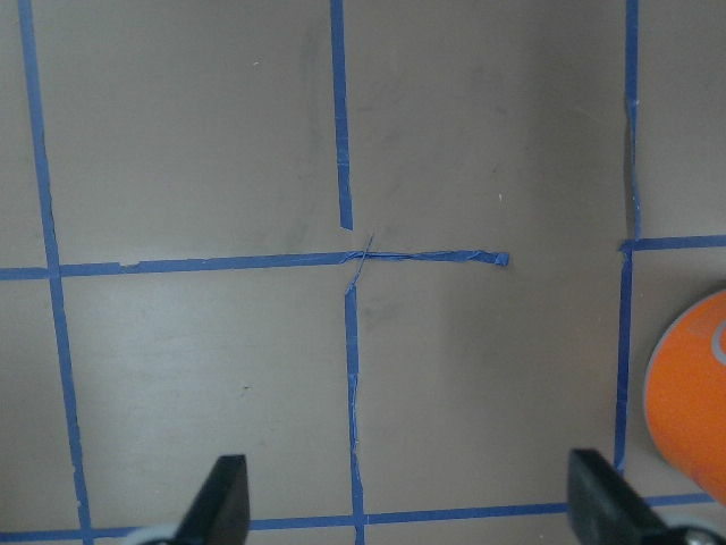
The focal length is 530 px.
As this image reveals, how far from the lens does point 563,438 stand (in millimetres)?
466

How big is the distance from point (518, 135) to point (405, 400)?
0.242 m

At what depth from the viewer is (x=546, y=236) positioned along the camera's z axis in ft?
1.455

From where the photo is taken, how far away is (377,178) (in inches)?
17.07

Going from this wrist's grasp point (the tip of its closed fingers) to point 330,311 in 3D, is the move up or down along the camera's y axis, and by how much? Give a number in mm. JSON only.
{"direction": "up", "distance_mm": 26}

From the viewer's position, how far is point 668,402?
0.420 metres

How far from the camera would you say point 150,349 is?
0.446 meters

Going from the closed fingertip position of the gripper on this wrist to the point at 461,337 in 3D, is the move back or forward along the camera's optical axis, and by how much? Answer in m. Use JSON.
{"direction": "forward", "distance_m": 0.292}

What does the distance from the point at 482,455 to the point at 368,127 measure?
0.984 ft

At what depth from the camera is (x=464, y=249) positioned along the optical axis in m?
0.443

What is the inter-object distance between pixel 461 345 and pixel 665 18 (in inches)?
12.33

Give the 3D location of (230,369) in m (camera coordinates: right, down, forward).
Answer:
(-0.114, 0.081, 0.450)

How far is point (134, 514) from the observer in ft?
1.523

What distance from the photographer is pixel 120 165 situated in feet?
1.400

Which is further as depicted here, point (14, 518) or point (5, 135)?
point (14, 518)

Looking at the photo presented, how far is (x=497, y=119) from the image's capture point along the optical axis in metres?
0.430

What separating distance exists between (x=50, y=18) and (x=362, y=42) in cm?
24.6

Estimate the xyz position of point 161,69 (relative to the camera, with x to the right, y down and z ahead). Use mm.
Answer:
(-161, -163, 418)

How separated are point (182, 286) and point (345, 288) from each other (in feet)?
0.448

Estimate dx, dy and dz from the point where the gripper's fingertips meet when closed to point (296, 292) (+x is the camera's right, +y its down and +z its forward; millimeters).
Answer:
(-69, -43, 283)

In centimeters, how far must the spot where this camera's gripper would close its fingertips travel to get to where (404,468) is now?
32.7

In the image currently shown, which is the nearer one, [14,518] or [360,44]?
[360,44]

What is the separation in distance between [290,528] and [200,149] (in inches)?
13.31

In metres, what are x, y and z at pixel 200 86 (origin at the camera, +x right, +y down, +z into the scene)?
(-0.131, -0.150, 0.421)
